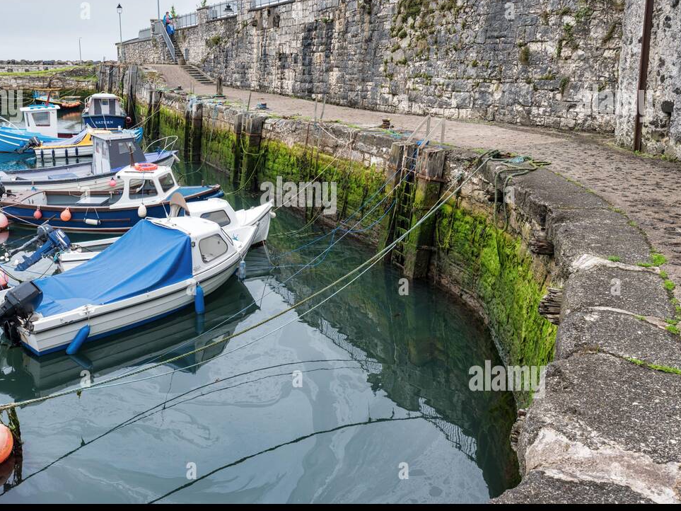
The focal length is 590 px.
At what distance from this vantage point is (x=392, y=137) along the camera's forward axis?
40.1 ft

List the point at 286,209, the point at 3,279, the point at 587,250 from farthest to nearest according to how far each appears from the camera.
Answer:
the point at 286,209 > the point at 3,279 > the point at 587,250

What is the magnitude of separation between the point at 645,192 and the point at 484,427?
346 cm

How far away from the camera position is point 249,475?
620 centimetres

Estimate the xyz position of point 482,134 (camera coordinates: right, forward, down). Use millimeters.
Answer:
(2980, 12533, -2565)

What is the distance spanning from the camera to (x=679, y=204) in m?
6.85

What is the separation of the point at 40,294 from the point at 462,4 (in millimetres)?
12287

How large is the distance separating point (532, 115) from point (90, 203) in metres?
10.7

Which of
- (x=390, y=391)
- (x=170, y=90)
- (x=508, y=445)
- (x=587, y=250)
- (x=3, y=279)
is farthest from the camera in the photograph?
(x=170, y=90)

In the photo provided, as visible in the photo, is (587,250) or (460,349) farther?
(460,349)

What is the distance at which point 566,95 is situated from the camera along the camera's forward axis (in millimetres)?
12853

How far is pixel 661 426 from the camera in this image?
3.15m

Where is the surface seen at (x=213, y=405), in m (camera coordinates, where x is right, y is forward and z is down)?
(-1.61, 7.44, 1.89)

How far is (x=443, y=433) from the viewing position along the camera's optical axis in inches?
276

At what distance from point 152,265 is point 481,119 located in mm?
9153

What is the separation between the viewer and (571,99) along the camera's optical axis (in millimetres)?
12785

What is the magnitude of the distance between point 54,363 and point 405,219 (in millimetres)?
6333

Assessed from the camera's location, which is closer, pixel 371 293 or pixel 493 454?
pixel 493 454

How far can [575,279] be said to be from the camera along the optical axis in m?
4.88

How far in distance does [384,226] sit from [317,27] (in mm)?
12611

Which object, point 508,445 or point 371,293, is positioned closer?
point 508,445

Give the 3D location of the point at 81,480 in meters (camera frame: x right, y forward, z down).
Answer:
(-2.69, 6.05, 2.33)

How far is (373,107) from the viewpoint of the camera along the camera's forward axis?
1857 centimetres
